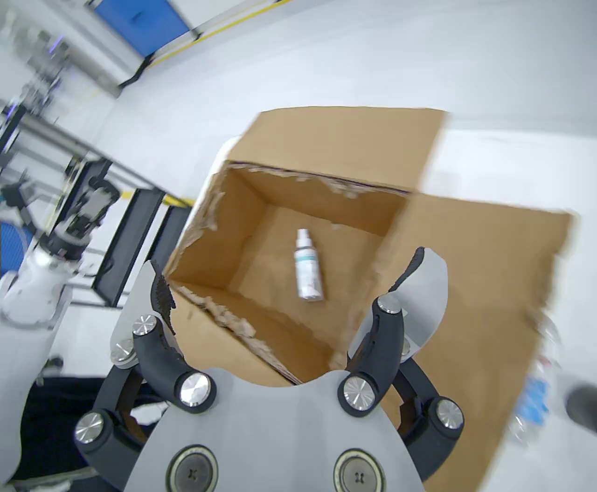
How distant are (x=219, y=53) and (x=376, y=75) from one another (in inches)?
77.85

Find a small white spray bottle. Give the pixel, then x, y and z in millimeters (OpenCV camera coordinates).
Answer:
(307, 271), at (42, 50, 376)

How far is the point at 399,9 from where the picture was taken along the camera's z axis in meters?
1.383

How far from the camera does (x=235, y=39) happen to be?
92.22 inches

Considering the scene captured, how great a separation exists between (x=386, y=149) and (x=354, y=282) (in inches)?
8.30

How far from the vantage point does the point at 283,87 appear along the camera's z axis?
169.4 cm

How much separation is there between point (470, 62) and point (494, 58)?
113 millimetres

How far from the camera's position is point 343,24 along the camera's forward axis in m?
1.601

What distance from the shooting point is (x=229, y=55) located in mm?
2286

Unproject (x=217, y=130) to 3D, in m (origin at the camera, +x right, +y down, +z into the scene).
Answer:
(-0.550, -0.959, 1.916)

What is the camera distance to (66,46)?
9.642ft

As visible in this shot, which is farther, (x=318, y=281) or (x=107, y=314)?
(x=107, y=314)

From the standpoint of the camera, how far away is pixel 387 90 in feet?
4.072

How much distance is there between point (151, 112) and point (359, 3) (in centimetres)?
249.0

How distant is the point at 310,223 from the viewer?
446 millimetres

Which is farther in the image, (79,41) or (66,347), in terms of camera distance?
(79,41)

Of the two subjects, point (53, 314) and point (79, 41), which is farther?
point (79, 41)

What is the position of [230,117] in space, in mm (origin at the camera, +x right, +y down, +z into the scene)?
(-434, -1066, 1891)
